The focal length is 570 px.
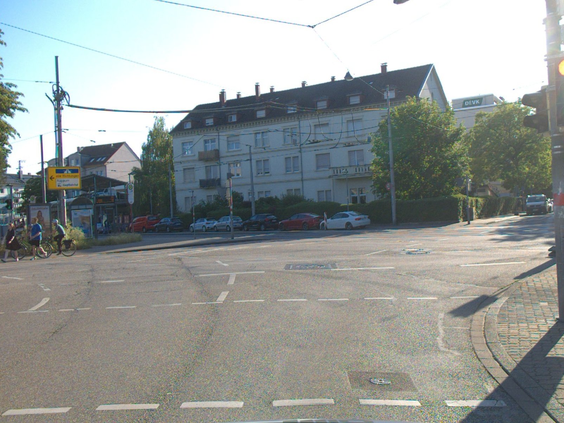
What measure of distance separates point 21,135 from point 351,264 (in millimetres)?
26183

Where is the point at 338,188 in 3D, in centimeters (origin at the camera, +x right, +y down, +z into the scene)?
(690, -269, 6933)

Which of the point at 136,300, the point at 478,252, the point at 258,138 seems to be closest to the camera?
the point at 136,300

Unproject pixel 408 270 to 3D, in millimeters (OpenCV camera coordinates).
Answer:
(2826, 1255, 12673)

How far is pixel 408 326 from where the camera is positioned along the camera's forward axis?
285 inches

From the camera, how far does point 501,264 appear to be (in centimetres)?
1301

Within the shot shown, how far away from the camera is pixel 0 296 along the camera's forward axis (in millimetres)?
11523

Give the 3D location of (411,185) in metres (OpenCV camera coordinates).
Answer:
(11.49, -2.17, 50.21)

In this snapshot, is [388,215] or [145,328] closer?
[145,328]

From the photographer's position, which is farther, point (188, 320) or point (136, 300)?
point (136, 300)

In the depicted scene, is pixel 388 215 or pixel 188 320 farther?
pixel 388 215

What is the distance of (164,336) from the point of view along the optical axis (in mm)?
7112

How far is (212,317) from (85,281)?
6409 mm

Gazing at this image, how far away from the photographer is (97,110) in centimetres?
3233

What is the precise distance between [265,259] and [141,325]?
867 centimetres

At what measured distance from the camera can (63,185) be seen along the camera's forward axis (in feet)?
107

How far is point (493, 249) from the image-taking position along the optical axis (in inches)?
651

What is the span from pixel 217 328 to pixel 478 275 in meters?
6.34

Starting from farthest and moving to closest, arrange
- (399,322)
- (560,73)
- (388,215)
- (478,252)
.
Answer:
(388,215) > (478,252) > (399,322) > (560,73)

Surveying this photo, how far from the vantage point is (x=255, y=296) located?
9650 mm

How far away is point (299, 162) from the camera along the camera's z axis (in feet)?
236

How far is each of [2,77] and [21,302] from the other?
2890 cm

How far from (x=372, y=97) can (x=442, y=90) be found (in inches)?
450
